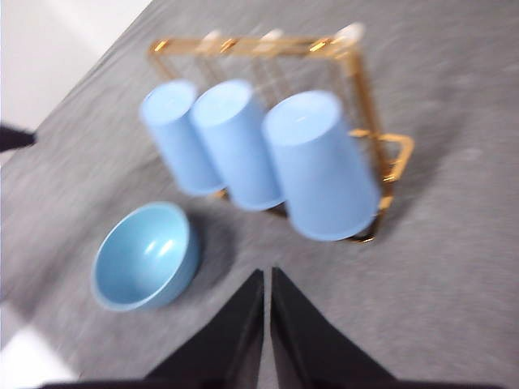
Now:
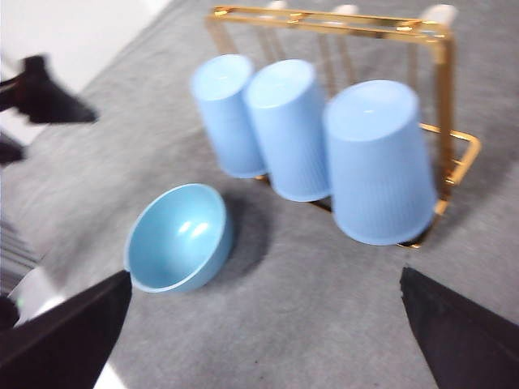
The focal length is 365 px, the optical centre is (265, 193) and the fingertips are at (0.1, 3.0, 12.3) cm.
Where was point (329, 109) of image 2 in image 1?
[267, 121]
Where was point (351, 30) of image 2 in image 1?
[276, 53]
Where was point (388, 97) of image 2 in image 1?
[315, 105]
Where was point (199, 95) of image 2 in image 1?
[149, 120]
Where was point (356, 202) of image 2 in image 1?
[306, 201]
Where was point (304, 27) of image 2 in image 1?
[236, 54]
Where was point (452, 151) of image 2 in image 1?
[383, 151]
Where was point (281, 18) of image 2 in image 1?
[215, 47]
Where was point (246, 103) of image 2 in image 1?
[193, 123]
